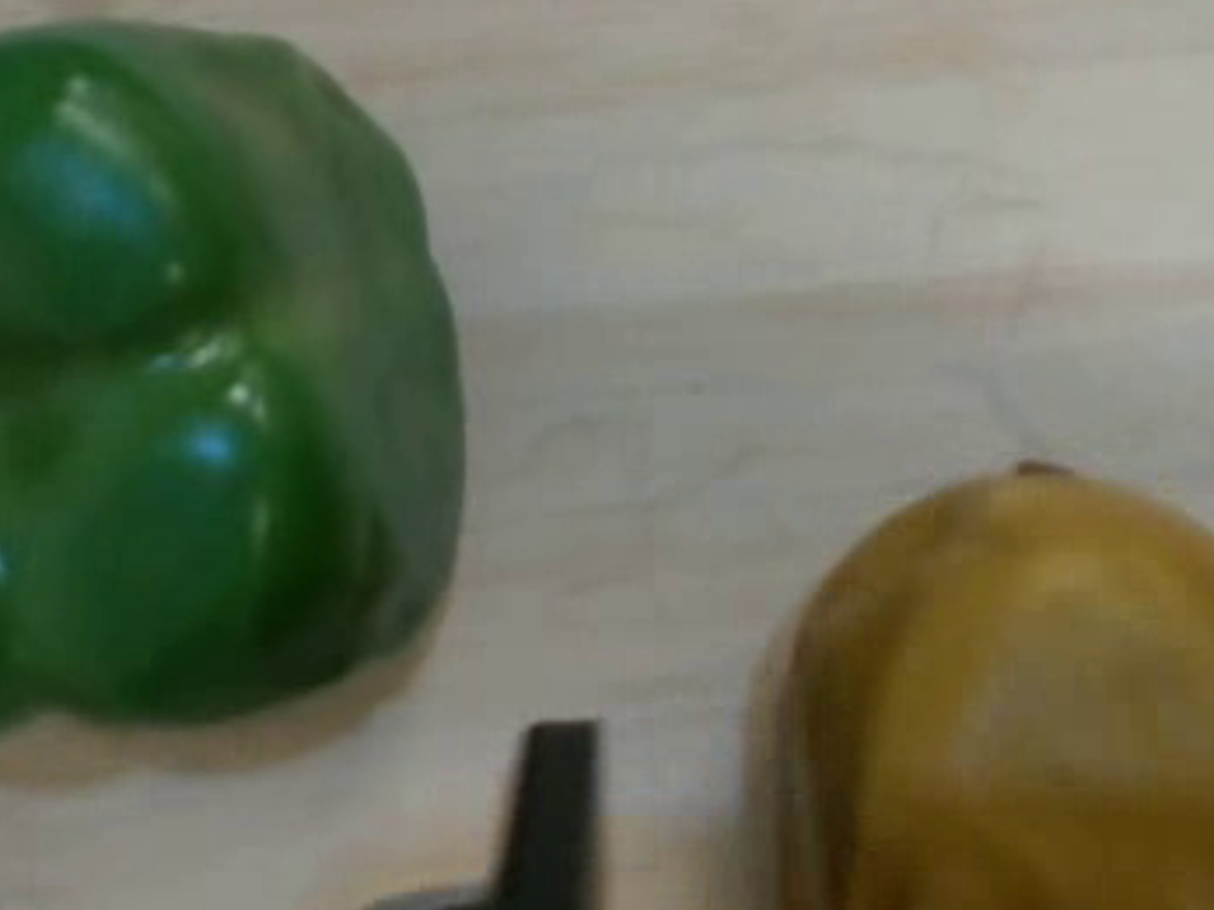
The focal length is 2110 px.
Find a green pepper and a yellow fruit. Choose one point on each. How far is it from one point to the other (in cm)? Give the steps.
Green pepper: pixel (50, 351), depth ≈ 18.3 cm
Yellow fruit: pixel (1156, 880), depth ≈ 18.5 cm
Difference across the image ≈ 10.6 cm
Depth difference = 18.5 − 18.3 = 0.2 cm
Distance = √(difference across the image² + depth difference²) = √(10.6² + 0.2²) = 10.6 cm
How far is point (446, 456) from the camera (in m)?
0.238
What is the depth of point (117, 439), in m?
0.182
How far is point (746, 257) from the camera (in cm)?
25.3
